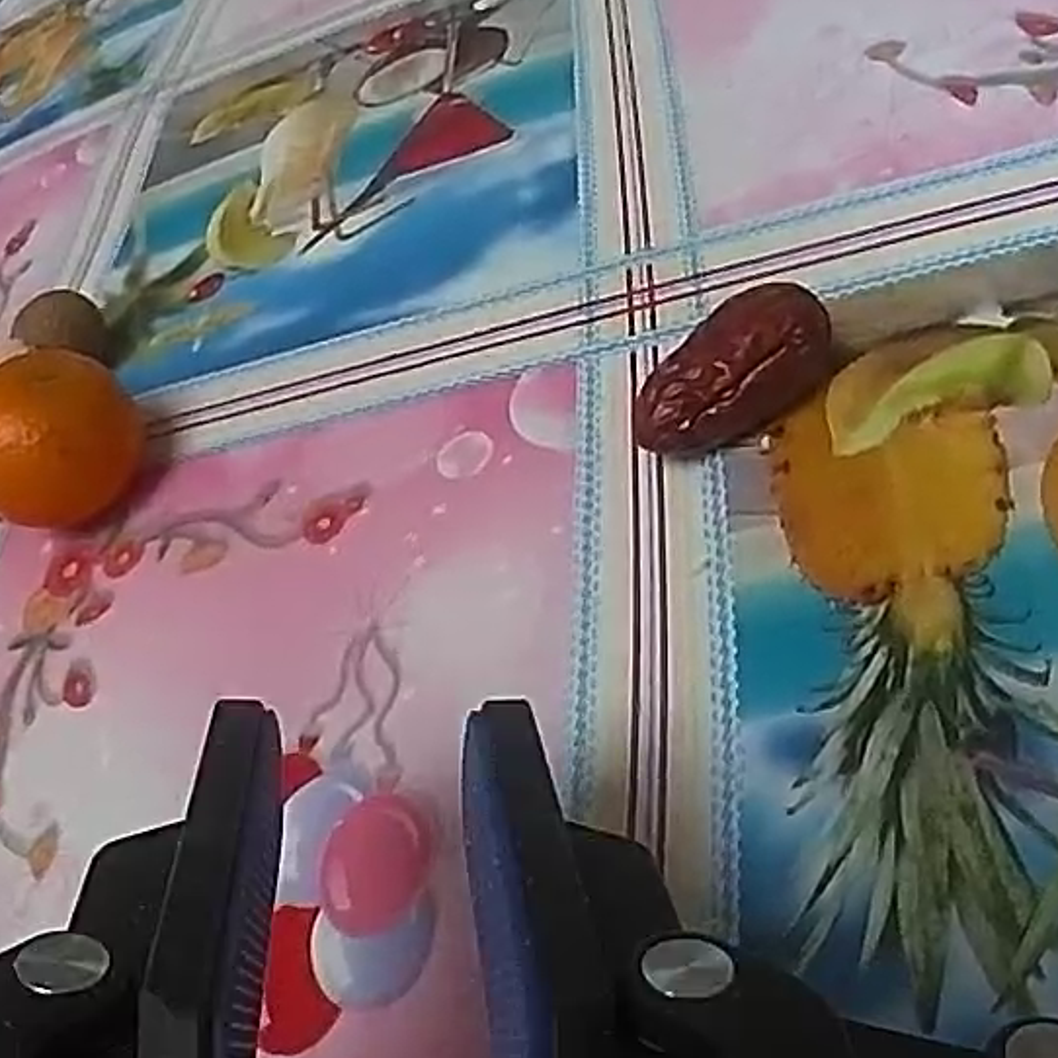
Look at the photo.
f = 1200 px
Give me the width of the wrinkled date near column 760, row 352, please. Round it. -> About 2 centimetres.
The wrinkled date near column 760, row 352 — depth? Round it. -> Its depth is about 16 centimetres.
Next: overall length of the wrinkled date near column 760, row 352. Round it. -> Approximately 3 centimetres.
